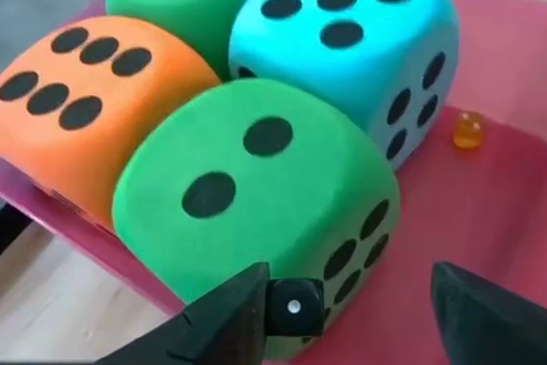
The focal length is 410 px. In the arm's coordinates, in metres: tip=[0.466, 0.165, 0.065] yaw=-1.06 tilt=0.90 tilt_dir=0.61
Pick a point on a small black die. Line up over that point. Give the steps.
Small black die: pixel (292, 305)
Where the gripper would land: (364, 342)
Error right in the picture: about -0.014 m
Error up in the picture: about -0.011 m, ignoring height (the point only appears above the landing spot because of the viewpoint)
Picture right, in the arm's axes = (cos(yaw), sin(yaw)) = (cos(-1.06), sin(-1.06)) = (0.489, -0.872)
Picture up, in the arm's axes = (-sin(yaw), cos(yaw)) = (0.872, 0.489)
Move = error right * picture right + error up * picture up = -0.014 * (0.489, -0.872) + (-0.011) * (0.872, 0.489) = (-0.016, 0.007) m
Goal = tip + move = (0.466, 0.165) + (-0.016, 0.007) = (0.450, 0.172) m
Length of the move = sqrt((-0.016)^2 + 0.007^2) = 0.017 m
Lined up before the move (within 0.02 m)? 0.017 < 0.02, so yes
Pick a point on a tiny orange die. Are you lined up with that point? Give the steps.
Tiny orange die: pixel (468, 129)
Where the gripper would land: (364, 342)
Error right in the picture: about 0.061 m
Error up in the picture: about 0.103 m
Picture right, in the arm's axes = (cos(yaw), sin(yaw)) = (cos(-1.06), sin(-1.06)) = (0.489, -0.872)
Picture up, in the arm's axes = (-sin(yaw), cos(yaw)) = (0.872, 0.489)
Move = error right * picture right + error up * picture up = 0.061 * (0.489, -0.872) + 0.103 * (0.872, 0.489) = (0.120, -0.003) m
Goal = tip + move = (0.466, 0.165) + (0.120, -0.003) = (0.586, 0.162) m
Length of the move = sqrt(0.120^2 + (-0.003)^2) = 0.120 m
Lined up (within 0.02 m)? 0.120 >= 0.02, so no
